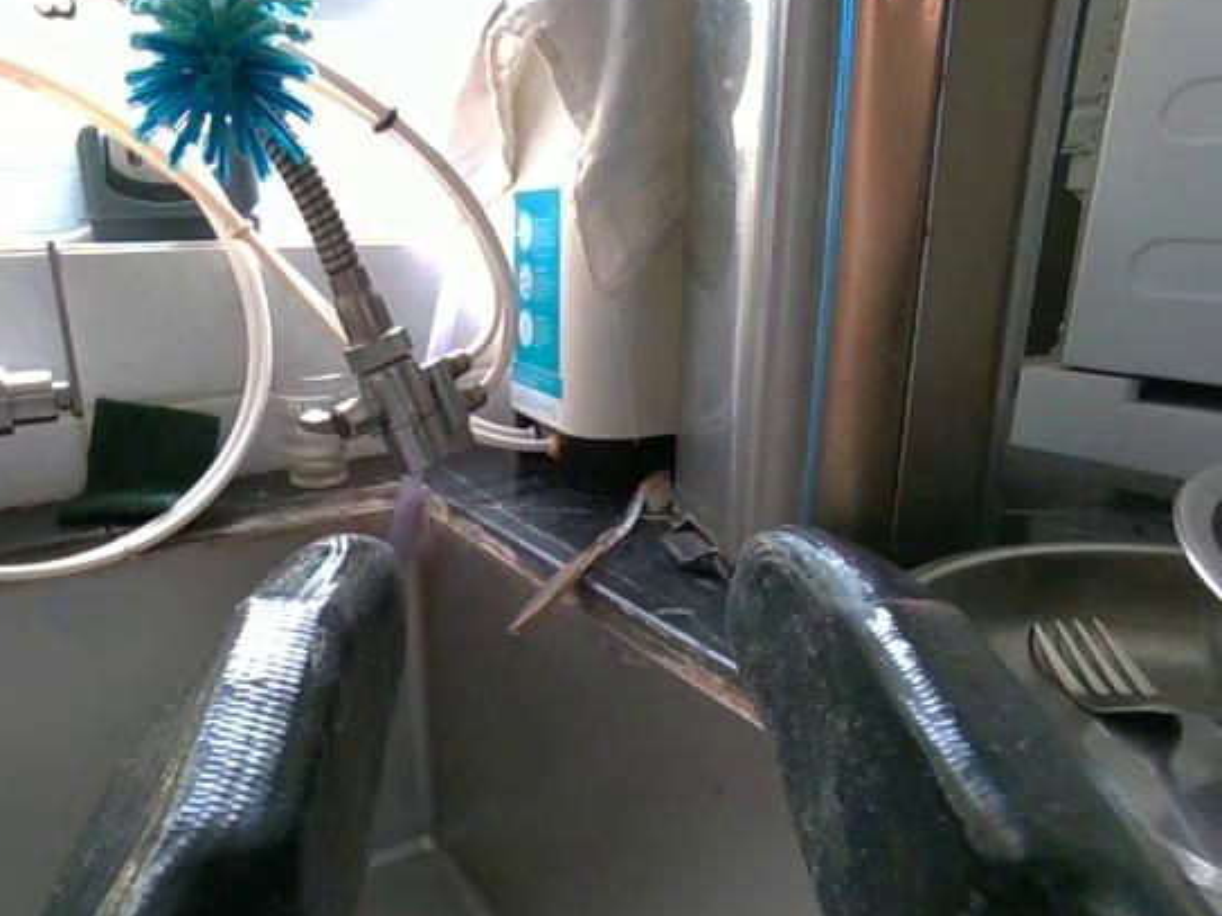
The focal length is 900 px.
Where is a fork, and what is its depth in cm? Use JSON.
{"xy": [1074, 651], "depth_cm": 25.5}
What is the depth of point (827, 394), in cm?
32.0
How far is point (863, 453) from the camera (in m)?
0.32
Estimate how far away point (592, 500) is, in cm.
44.4
